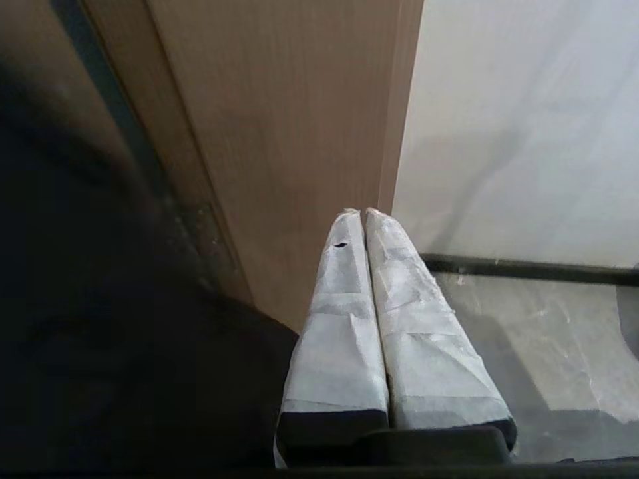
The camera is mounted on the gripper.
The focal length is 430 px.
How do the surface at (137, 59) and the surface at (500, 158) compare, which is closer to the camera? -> The surface at (137, 59).
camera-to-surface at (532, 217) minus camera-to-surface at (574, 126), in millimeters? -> 158 millimeters.
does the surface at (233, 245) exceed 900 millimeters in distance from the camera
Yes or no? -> No.
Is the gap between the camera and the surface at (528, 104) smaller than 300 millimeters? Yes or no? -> No.
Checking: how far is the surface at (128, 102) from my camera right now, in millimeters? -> 396 millimeters.
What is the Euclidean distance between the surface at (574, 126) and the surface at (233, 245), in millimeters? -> 461 millimeters.
